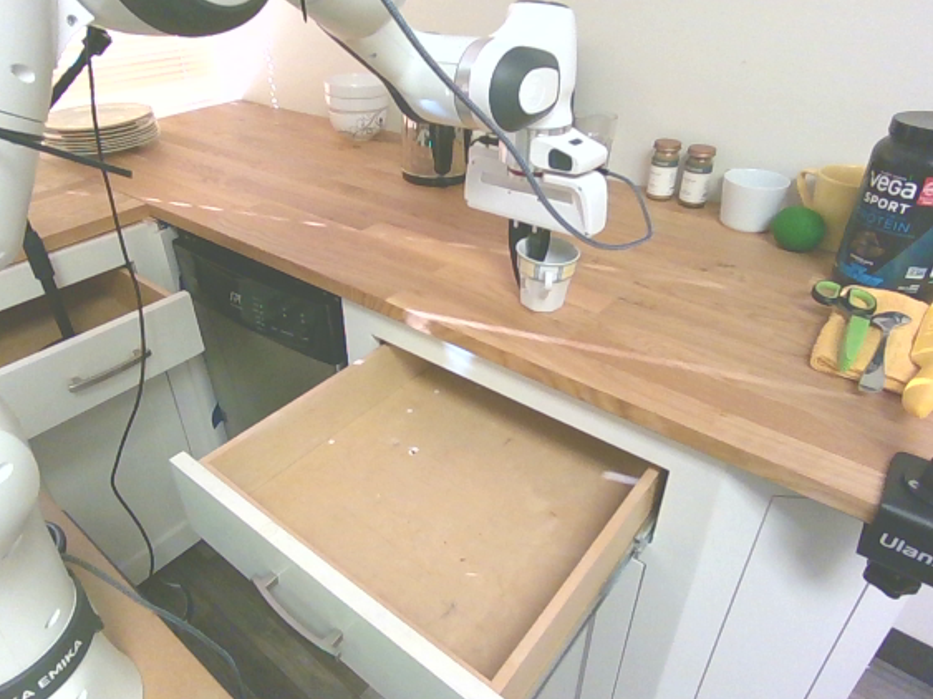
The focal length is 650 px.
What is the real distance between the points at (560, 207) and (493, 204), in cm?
10.5
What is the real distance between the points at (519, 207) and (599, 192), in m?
0.109
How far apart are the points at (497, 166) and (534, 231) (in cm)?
9.4
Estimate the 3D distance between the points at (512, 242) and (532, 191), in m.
0.083
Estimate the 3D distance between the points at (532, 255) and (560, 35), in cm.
26.5
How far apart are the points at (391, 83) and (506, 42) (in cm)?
13.2
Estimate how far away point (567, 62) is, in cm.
71.6
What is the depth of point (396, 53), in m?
0.677
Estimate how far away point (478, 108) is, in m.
0.667
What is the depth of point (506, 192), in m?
0.829
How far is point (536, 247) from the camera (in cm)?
83.7
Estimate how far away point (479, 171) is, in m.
0.846
